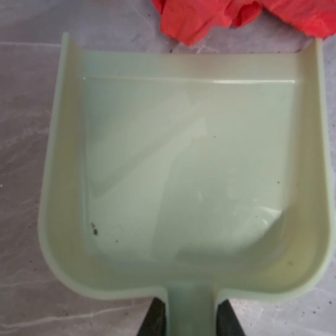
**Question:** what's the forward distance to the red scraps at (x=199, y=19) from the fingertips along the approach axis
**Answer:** Roughly 58 millimeters.

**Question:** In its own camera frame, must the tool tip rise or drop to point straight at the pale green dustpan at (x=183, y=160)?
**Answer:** Up.

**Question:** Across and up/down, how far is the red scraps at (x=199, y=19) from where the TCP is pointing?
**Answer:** Right 6 millimeters, then up 108 millimeters.

